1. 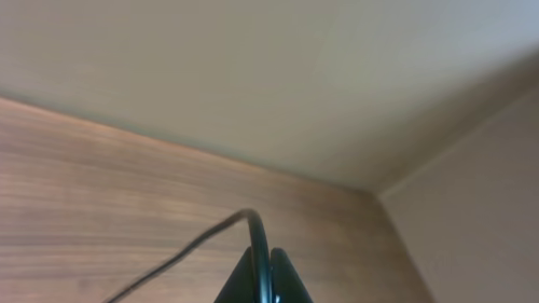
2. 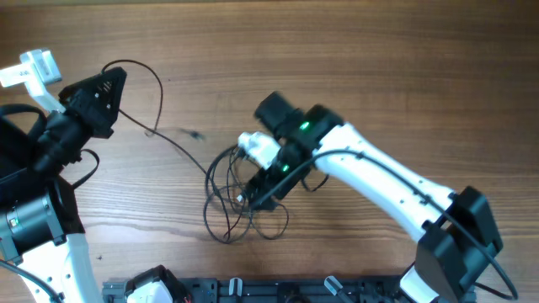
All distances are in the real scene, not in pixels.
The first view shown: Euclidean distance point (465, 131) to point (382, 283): 0.513 metres
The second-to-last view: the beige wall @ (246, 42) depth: 0.578 metres
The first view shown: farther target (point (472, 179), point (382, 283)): Point (472, 179)
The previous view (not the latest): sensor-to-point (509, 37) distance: 0.757 metres
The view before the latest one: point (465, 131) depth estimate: 1.032 metres
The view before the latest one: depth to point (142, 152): 0.639 metres
